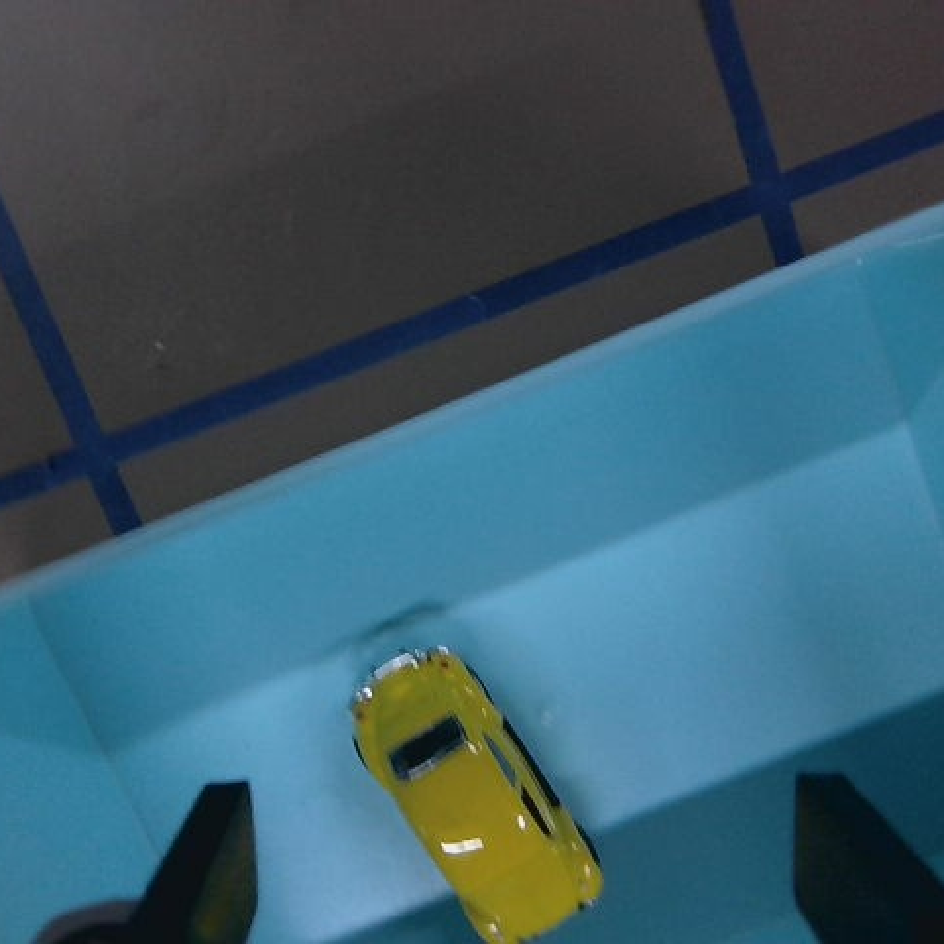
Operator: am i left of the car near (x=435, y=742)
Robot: nope
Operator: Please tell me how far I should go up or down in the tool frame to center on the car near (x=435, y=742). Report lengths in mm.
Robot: down by 37 mm
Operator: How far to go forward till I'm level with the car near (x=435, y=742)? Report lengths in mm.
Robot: 121 mm
